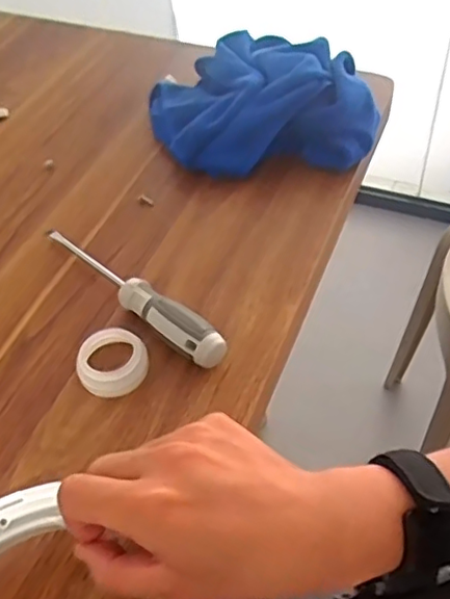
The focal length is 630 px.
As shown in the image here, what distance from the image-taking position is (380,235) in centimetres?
144.5

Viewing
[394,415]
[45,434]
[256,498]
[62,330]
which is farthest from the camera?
[394,415]

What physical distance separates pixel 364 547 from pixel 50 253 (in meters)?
0.328

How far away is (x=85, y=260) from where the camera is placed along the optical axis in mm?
479

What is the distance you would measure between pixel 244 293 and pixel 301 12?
1.283 metres

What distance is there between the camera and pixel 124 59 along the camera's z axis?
27.49 inches

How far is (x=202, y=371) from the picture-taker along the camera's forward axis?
41.3 centimetres

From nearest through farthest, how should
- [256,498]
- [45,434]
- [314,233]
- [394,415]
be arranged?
[256,498] < [45,434] < [314,233] < [394,415]

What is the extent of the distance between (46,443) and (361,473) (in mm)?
191

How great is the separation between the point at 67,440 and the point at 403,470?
0.658 feet

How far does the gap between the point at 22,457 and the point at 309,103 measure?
0.347 metres

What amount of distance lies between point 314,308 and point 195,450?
99.4 centimetres

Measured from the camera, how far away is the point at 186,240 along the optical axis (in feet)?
1.634

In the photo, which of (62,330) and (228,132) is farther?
(228,132)

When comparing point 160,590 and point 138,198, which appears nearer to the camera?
point 160,590

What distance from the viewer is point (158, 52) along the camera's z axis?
0.702 m

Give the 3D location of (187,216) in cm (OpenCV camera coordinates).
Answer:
(-3.0, -6.8, 51.6)

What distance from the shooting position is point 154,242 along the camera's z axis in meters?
0.501

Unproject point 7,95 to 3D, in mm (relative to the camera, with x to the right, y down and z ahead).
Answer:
(-226, -213, 661)

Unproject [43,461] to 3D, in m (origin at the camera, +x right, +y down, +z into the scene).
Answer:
(-0.107, 0.095, 0.382)

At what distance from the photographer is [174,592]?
0.289 meters

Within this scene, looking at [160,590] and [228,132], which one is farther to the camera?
[228,132]

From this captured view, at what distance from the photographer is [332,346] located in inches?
49.30
